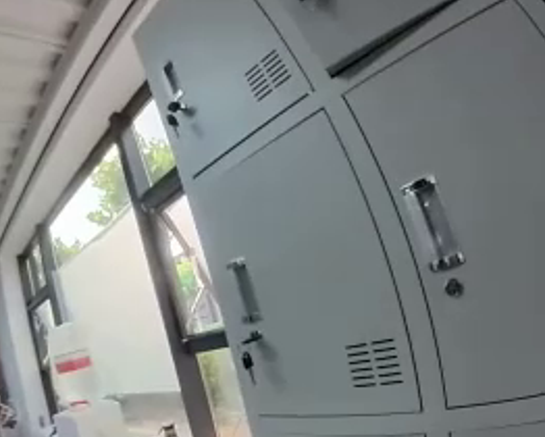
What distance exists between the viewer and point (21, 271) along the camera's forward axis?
277.7 centimetres

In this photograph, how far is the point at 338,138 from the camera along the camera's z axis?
18.26 inches

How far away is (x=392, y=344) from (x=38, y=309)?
3492 millimetres

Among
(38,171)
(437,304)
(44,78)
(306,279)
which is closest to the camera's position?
(437,304)

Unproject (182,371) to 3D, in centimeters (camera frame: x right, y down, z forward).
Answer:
(-43.0, 78.8, 145.6)

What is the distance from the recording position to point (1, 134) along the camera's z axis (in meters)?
1.713

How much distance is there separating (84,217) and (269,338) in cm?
222.1

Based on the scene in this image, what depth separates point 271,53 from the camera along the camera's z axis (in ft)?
1.695

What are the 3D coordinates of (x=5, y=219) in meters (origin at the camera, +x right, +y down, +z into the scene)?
(-2.467, -0.112, 2.280)

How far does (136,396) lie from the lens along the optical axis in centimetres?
176.6

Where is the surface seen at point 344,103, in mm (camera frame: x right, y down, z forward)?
(102, -157, 458)

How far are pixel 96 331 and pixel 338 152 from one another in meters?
2.289

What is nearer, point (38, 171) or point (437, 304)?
point (437, 304)

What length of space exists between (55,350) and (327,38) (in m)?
1.643

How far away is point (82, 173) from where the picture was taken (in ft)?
7.058

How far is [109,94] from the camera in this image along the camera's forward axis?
1.714 meters

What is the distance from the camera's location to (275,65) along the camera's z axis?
51.2 centimetres

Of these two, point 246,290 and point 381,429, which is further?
point 246,290

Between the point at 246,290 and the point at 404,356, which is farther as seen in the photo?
the point at 246,290

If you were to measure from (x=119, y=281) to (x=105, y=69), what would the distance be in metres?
1.332

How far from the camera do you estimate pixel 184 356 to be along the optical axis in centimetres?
149.8

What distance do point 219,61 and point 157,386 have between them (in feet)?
5.953

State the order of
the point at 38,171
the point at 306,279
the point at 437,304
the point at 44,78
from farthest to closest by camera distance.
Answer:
1. the point at 38,171
2. the point at 44,78
3. the point at 306,279
4. the point at 437,304
